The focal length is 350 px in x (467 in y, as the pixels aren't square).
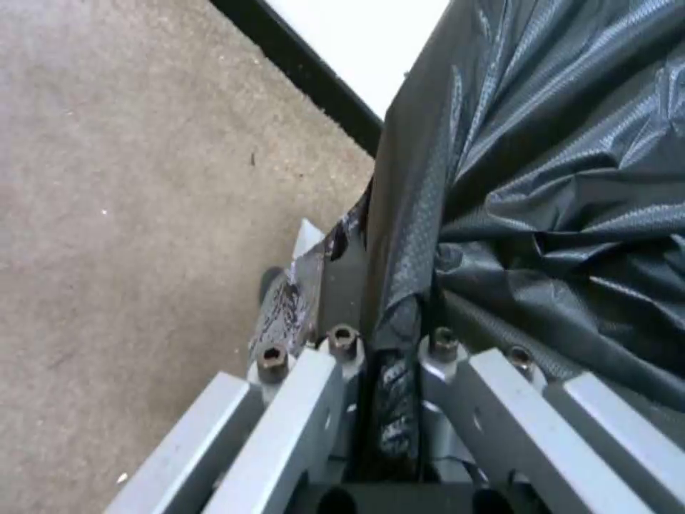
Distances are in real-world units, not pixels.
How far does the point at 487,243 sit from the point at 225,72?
1.448ft

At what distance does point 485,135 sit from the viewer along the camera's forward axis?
5.21 inches

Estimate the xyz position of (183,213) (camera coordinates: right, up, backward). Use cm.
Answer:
(-18.4, 4.0, -40.2)

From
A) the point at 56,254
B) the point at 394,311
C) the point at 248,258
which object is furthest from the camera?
the point at 248,258

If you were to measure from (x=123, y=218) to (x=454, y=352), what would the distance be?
1.241ft

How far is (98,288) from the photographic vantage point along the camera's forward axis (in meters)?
0.34

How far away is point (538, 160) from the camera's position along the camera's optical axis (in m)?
0.14

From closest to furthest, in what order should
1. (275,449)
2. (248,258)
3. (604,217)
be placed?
(275,449), (604,217), (248,258)

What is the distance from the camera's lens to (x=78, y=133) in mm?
363

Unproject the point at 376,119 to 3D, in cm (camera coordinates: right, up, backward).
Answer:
(5.6, 16.8, -55.8)

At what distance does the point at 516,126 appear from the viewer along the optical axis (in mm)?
134

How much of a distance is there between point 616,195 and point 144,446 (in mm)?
393

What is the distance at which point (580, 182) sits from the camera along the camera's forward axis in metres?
0.14

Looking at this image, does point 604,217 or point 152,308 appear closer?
point 604,217

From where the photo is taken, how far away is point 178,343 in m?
0.37

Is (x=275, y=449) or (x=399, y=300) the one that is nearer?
(x=275, y=449)

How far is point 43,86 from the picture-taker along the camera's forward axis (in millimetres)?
358

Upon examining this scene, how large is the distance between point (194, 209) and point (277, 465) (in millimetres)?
389

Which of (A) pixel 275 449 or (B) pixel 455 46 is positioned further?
(B) pixel 455 46

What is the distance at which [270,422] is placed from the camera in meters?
0.07

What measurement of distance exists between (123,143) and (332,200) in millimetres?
276

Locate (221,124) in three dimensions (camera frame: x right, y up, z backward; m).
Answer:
(-0.158, 0.133, -0.457)

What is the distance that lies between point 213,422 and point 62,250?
0.35m
